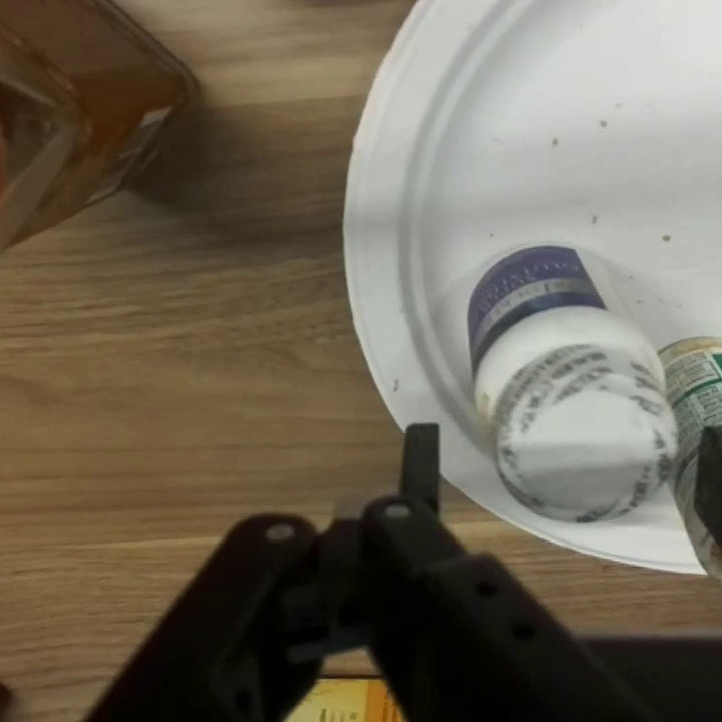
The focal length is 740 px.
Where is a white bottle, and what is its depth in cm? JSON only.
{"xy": [571, 389], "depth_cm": 15.6}
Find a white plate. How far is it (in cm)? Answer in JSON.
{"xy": [571, 116], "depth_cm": 20.8}
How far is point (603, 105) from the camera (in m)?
0.207
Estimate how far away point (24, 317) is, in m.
0.241
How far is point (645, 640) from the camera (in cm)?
9.6
